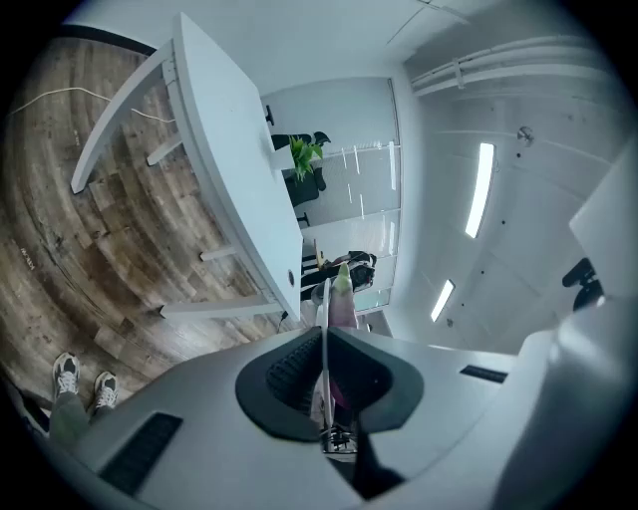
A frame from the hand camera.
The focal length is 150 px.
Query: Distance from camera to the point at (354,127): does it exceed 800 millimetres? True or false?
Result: True
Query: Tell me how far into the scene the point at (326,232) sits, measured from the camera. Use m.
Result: Roughly 2.726 metres from the viewpoint.
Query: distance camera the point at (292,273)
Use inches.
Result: Looks like 22.5 inches.
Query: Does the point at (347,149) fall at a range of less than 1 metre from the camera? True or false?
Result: False
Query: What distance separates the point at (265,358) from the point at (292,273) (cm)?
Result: Straight line: 51.4 centimetres.
